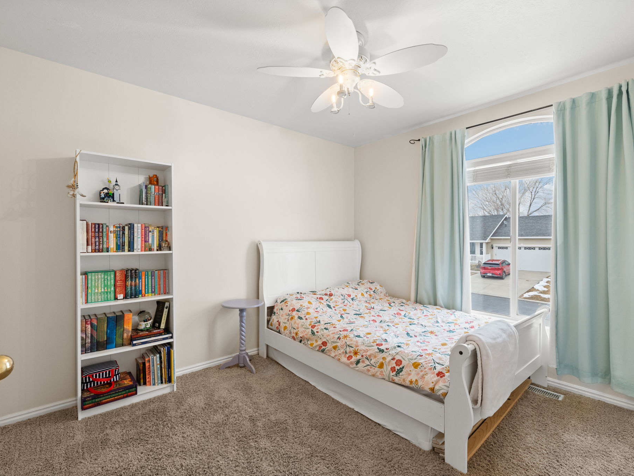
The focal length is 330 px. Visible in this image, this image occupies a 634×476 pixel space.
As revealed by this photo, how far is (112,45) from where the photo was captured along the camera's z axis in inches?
88.2

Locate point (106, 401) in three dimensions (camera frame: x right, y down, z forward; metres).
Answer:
(-1.51, 1.17, 2.36)

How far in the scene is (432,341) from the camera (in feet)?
7.68

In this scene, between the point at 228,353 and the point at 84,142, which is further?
the point at 228,353

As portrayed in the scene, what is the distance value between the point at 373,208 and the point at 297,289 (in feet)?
4.87

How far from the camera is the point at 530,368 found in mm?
2457

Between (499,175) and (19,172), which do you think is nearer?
(19,172)

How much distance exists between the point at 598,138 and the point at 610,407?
78.7 inches

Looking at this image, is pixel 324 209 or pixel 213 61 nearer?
pixel 213 61

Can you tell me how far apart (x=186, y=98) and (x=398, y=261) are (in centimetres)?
284

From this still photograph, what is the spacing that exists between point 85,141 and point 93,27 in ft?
2.80

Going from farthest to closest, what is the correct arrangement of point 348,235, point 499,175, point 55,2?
1. point 348,235
2. point 499,175
3. point 55,2

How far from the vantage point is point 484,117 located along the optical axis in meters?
3.14

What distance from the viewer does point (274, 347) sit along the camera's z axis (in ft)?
10.5

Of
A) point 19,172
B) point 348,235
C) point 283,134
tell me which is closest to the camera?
point 19,172

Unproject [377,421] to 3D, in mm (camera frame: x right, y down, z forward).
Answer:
(412, 1248, 2202)

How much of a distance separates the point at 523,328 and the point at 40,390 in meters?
3.49

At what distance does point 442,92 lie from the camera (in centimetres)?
285

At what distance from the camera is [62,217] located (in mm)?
2438

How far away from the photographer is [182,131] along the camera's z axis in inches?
119

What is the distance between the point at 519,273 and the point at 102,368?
3.60 metres

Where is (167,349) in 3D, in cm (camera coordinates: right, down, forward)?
(-121, 90, 266)

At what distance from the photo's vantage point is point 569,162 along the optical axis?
2540 millimetres
